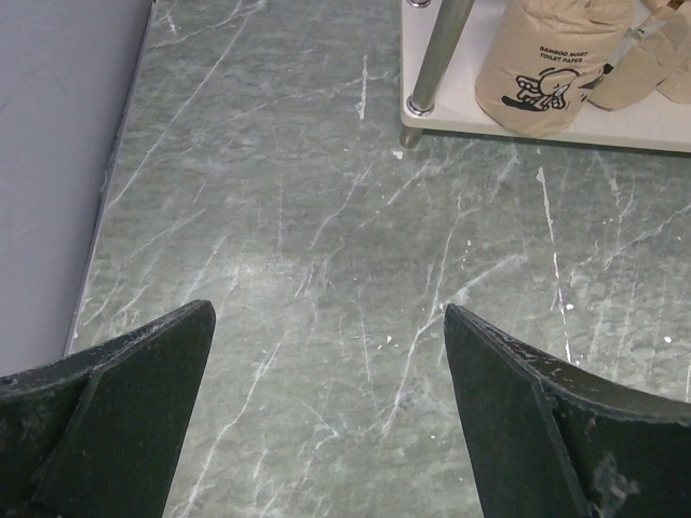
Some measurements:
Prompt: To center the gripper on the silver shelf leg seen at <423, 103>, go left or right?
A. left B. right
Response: B

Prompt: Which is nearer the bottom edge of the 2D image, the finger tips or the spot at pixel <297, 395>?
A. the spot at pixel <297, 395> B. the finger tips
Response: A

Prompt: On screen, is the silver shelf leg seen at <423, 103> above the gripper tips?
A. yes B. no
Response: A

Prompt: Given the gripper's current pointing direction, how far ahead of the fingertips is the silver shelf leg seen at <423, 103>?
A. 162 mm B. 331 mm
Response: B

